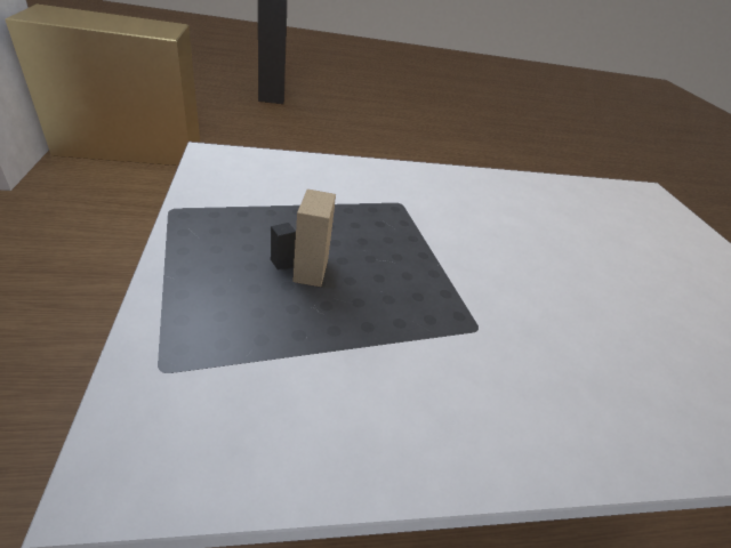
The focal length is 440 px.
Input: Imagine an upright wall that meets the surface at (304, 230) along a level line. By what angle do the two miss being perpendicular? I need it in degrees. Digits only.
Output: 90
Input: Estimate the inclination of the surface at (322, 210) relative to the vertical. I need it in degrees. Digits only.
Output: 89
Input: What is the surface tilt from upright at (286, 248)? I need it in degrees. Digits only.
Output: 0
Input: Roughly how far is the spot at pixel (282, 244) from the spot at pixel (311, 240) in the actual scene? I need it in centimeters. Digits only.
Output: 6.3
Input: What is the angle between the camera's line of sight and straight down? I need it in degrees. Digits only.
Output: 50
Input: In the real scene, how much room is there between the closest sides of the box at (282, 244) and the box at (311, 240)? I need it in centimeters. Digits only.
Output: 0.6
